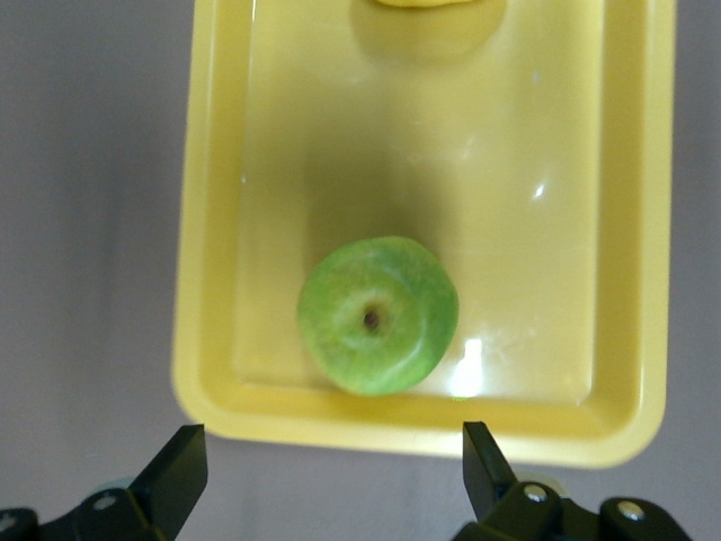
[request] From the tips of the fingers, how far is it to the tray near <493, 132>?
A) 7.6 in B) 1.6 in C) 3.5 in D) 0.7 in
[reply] A
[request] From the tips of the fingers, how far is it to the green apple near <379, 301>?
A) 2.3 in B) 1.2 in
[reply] A
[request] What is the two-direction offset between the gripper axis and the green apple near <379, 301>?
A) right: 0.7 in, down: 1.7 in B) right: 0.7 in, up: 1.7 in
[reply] B
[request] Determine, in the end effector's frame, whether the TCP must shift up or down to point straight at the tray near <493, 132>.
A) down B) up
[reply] B
